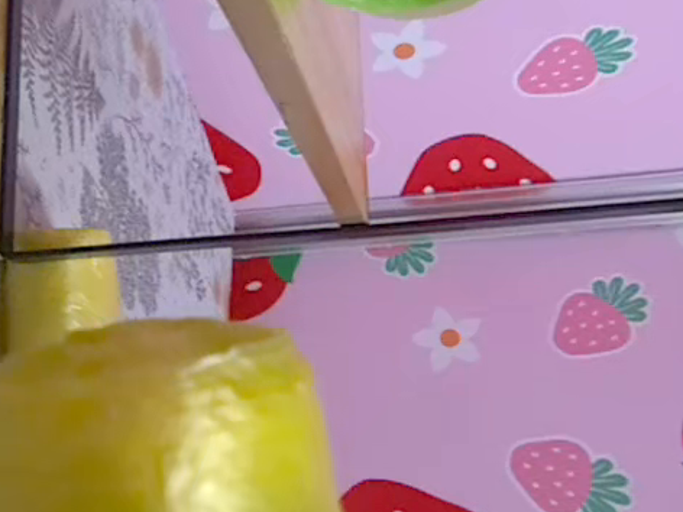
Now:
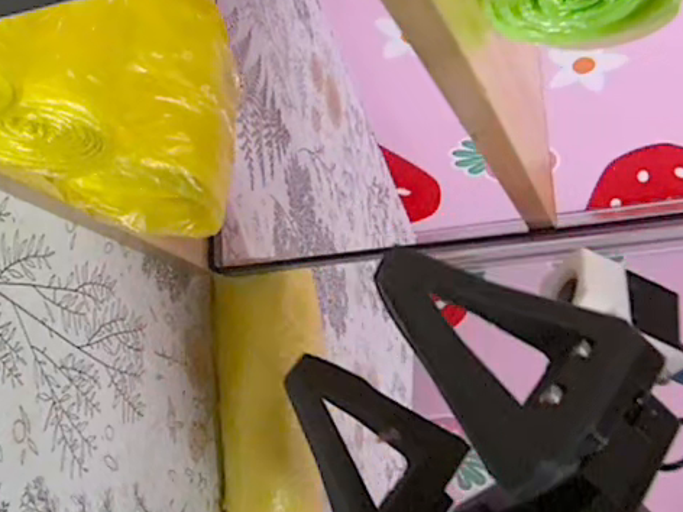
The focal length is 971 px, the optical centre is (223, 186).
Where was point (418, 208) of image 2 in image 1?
[239, 187]
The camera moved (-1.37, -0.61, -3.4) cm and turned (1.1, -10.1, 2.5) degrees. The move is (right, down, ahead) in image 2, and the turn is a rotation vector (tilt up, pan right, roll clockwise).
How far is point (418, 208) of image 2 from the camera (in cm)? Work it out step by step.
Match in image 1: (239, 187)
Lens distortion: small
With the camera's turn undone = (239, 187) rotated by (-1.1, 10.1, -2.5) degrees = (413, 201)
Disparity in y = 201 - 208 = -7 px, too small to triangulate
Depth ≈ 95.4 cm
